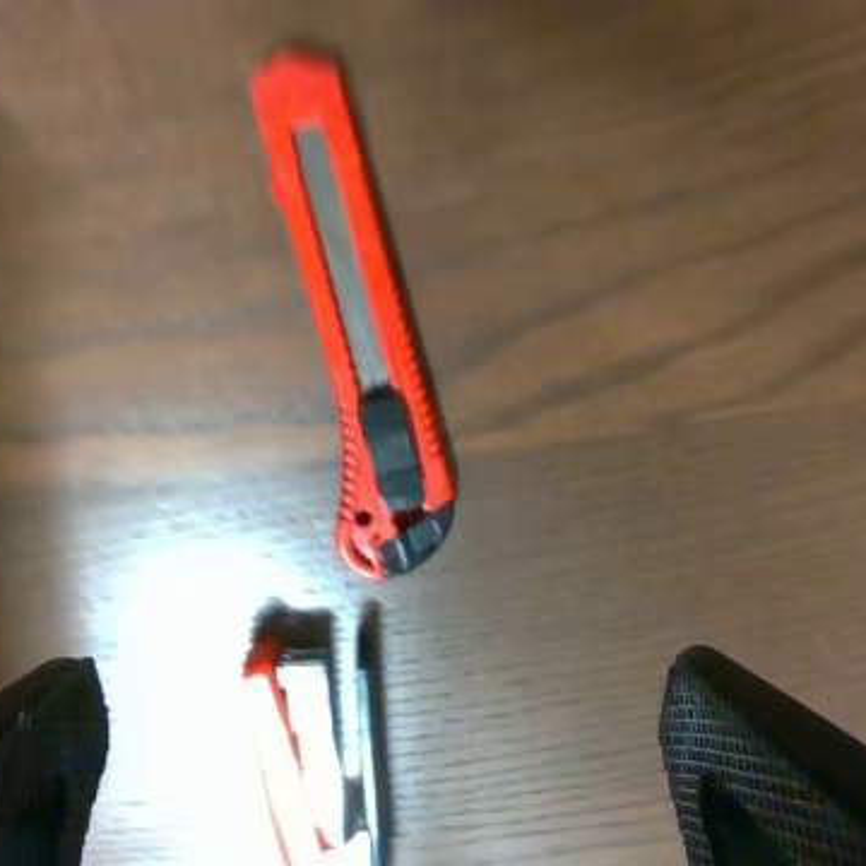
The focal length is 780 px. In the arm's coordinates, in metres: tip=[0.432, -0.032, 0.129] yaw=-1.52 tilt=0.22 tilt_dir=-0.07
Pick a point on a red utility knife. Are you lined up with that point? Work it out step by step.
Red utility knife: at (395, 465)
Spot straight below the gripper: (369, 457)
Gap right in the picture ≈ 0.007 m
Gap up in the picture ≈ -0.002 m
Picture right, in the arm's axes = (cos(yaw), sin(yaw)) = (cos(-1.52), sin(-1.52)) = (0.051, -0.999)
Picture up, in the arm's axes = (-sin(yaw), cos(yaw)) = (0.999, 0.051)
Move = gap right × picture right + gap up × picture up = 0.007 × (0.051, -0.999) + (-0.002) × (0.999, 0.051) = (-0.002, -0.007) m
Target = tip + move = (0.432, -0.032) + (-0.002, -0.007) = (0.430, -0.039) m
Distance to move = √((-0.002)² + (-0.007)²) = 0.007 m
Lined up (within 0.02 m)? 0.007 < 0.02, so yes
